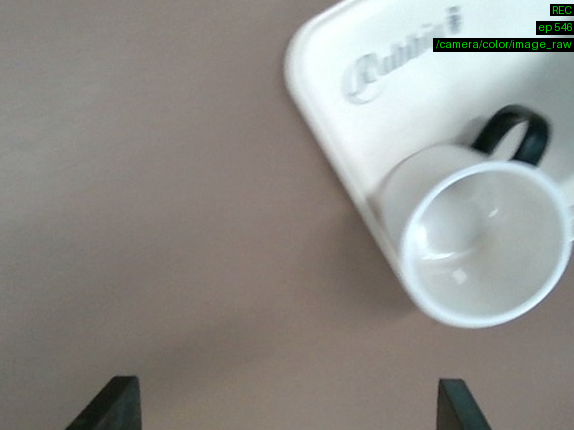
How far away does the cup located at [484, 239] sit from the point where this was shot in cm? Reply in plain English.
The cup located at [484, 239] has a depth from the camera of 36.6cm.
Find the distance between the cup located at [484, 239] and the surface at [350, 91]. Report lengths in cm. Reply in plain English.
The straight-line distance between the cup located at [484, 239] and the surface at [350, 91] is 14.4cm.
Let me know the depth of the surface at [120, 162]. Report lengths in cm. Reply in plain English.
The surface at [120, 162] has a depth from the camera of 35.1cm.
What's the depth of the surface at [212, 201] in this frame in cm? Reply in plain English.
The distance from the camera to the surface at [212, 201] is 35.9cm.
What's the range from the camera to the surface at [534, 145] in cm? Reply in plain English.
In camera coordinates, the surface at [534, 145] has a depth of 27.4cm.
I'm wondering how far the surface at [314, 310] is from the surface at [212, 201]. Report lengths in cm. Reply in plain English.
Between the surface at [212, 201] and the surface at [314, 310], the distance is 10.9cm.
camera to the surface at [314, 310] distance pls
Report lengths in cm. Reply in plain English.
From where the picture was taken, the surface at [314, 310] is about 38.3cm away.
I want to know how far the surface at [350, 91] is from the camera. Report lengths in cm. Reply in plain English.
The depth at the surface at [350, 91] is 33.6cm.
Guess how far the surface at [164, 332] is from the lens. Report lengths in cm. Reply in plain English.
The distance between the lens and the surface at [164, 332] is 38.6cm.
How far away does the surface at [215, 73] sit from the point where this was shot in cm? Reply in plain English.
In camera coordinates, the surface at [215, 73] has a depth of 33.5cm.
